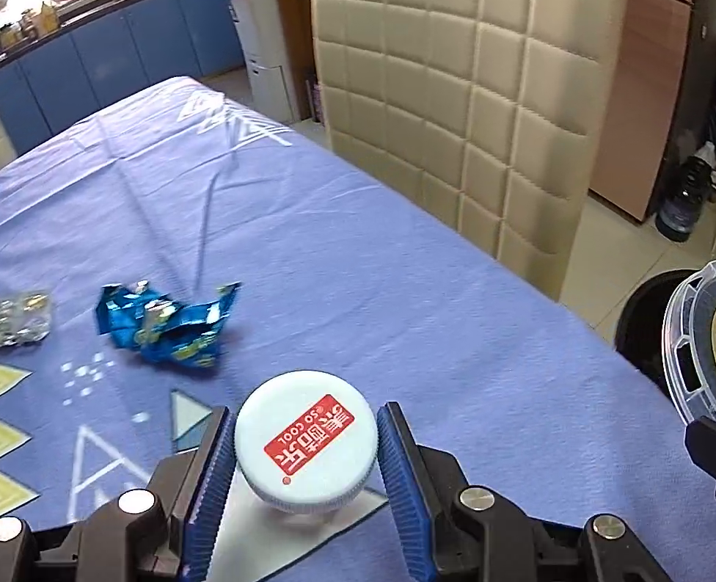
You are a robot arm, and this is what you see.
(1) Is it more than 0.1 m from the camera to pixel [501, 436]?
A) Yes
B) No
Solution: A) Yes
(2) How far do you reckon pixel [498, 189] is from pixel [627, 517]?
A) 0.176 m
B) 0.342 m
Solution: B) 0.342 m
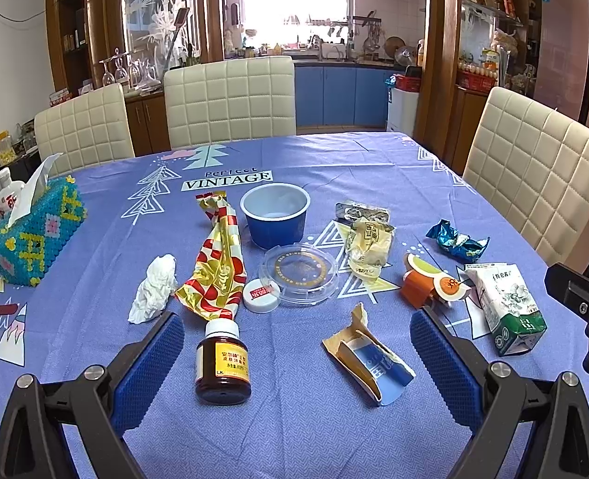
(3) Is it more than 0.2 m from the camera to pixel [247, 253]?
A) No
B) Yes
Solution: B) Yes
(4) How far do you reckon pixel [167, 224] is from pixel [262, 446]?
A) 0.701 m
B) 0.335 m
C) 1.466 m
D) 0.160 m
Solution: B) 0.335 m
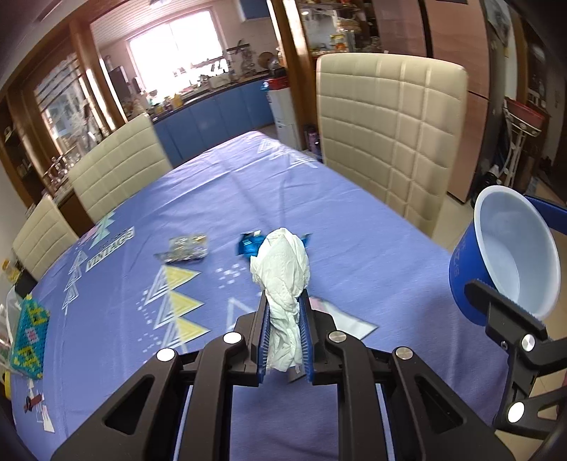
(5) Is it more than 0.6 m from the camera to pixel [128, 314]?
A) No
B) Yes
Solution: A) No
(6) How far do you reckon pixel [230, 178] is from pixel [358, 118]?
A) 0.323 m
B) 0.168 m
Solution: A) 0.323 m
